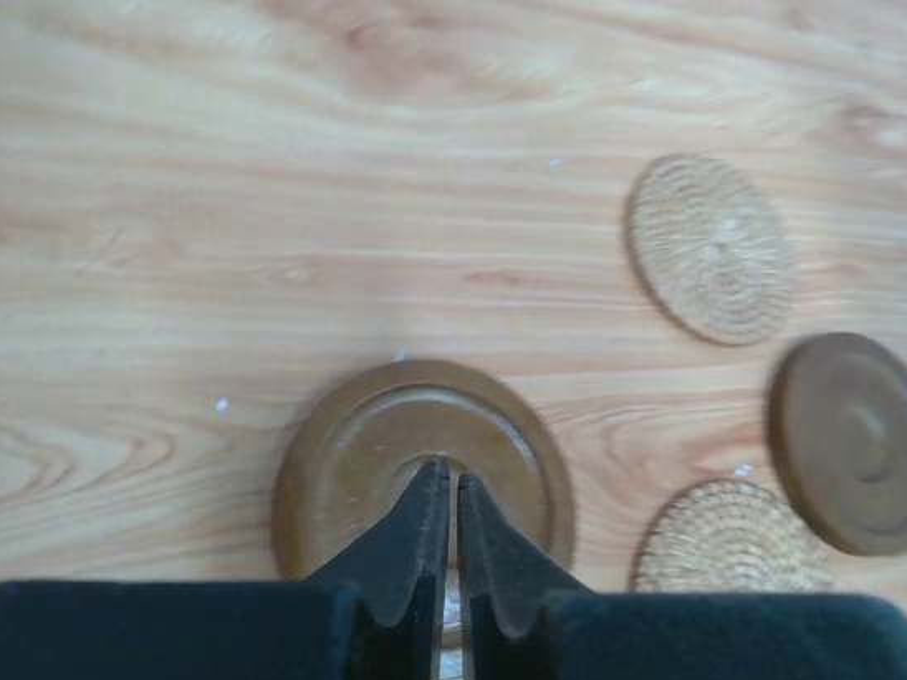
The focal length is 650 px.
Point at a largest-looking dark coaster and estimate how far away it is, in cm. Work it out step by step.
Pixel: (858, 442)
Edges: (821, 336), (893, 552)
Apparent span = sqrt((893 - 821)^2 + (552 - 336)^2) = 228 px
Physical span: about 10.8 cm
Distance from the camera = focal length * physical span / apparent span = 650 * 10.8 / 228 = 30.8 cm
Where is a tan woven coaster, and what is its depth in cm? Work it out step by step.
Pixel: (714, 257)
Edges: (677, 155), (743, 342)
Apparent span = sqrt((743 - 677)^2 + (342 - 155)^2) = 198 px
Physical span: about 10.0 cm
Distance from the camera = focal length * physical span / apparent span = 650 * 10.0 / 198 = 32.8 cm
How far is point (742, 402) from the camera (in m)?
0.299
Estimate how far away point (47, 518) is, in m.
0.190
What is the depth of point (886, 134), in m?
0.394
